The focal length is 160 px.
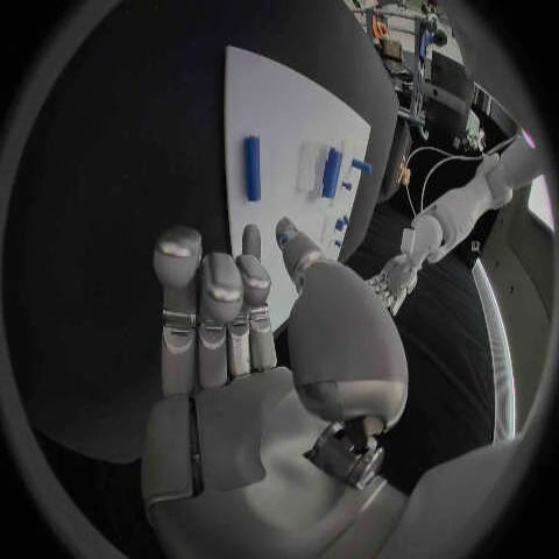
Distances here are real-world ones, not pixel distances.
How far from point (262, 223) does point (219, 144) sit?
9.3cm

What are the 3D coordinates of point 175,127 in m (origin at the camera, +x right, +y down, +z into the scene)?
(-0.074, -0.089, 0.079)

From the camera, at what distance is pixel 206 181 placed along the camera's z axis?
0.396 ft

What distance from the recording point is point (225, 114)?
10.0 cm

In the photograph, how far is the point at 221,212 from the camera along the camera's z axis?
5.79 inches

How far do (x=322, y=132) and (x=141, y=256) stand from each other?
25.2cm

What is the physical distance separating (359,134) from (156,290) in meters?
0.418

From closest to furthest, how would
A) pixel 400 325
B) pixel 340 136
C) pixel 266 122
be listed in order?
pixel 266 122 < pixel 340 136 < pixel 400 325

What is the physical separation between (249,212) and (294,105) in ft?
0.379

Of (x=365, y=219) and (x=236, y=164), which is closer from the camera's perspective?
(x=236, y=164)

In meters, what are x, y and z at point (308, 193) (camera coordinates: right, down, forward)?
(0.049, -0.106, 0.228)

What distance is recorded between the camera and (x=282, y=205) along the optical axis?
0.201m

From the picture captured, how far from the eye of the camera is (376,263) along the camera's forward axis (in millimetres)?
1229

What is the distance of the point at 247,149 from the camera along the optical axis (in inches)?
4.88

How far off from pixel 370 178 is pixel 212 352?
60.0 centimetres

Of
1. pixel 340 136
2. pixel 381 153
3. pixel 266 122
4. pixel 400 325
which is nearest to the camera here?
pixel 266 122

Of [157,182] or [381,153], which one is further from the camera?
[381,153]

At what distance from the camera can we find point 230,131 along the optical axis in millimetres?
110

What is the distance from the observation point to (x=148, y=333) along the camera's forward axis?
0.445ft

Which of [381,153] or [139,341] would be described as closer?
[139,341]

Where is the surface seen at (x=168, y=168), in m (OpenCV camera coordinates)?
(-0.082, -0.068, 0.091)

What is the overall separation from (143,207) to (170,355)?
0.091 meters

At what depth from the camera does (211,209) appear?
0.137 metres
